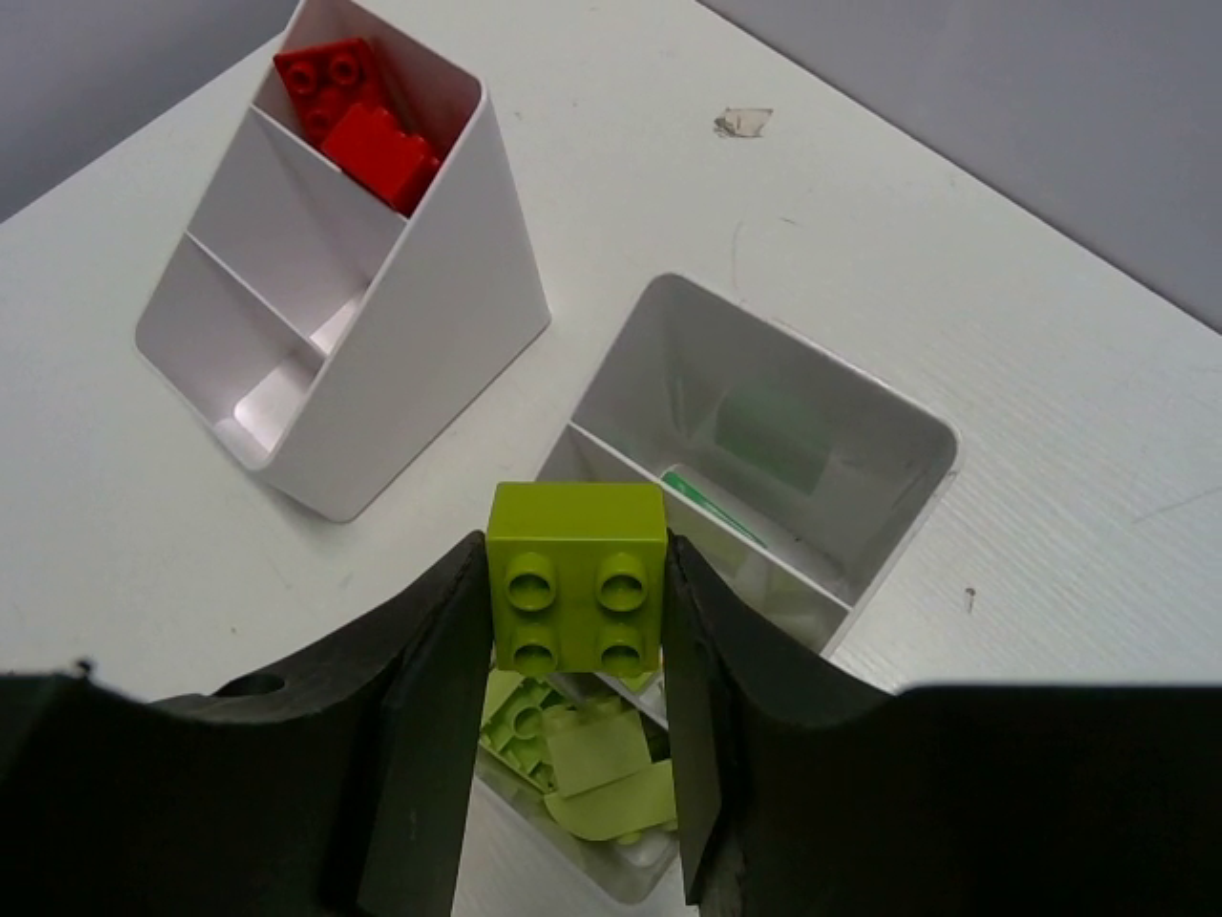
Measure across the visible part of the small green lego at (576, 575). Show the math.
Actual span ≈ 3.6 cm
Opposite edges: (576, 484), (576, 671)
Span in pixels = 671 - 484 = 187 px
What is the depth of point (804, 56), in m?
0.404
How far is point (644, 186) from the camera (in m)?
0.389
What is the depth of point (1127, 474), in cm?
30.6
